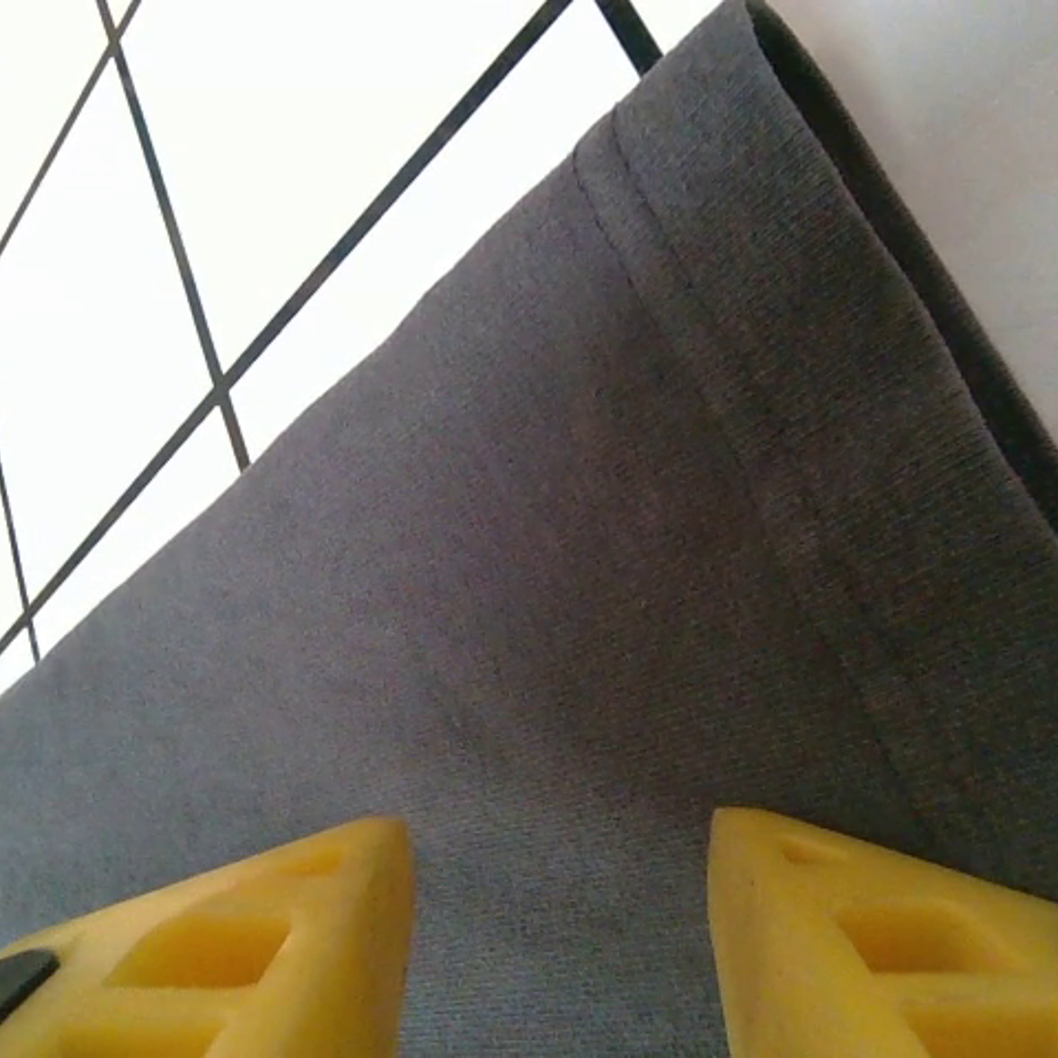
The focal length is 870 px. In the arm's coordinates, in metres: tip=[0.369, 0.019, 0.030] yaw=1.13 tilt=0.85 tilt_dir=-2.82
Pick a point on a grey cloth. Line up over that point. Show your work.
Grey cloth: pixel (688, 519)
Going straight down, the gripper lands at: (635, 832)
Error right in the picture ≈ 0.011 m
Error up in the picture ≈ 0.036 m
Picture right, in the arm's axes = (cos(yaw), sin(yaw)) = (cos(1.13), sin(1.13)) = (0.427, 0.904)
Picture up, in the arm's axes = (-sin(yaw), cos(yaw)) = (-0.904, 0.427)
Move = error right * picture right + error up * picture up = 0.011 * (0.427, 0.904) + 0.036 * (-0.904, 0.427) = (-0.028, 0.025) m
Goal = tip + move = (0.369, 0.019) + (-0.028, 0.025) = (0.341, 0.044) m
Distance to move = sqrt((-0.028)^2 + 0.025^2) = 0.038 m
Lined up before moving (within 0.02 m)? 0.038 >= 0.02, so no
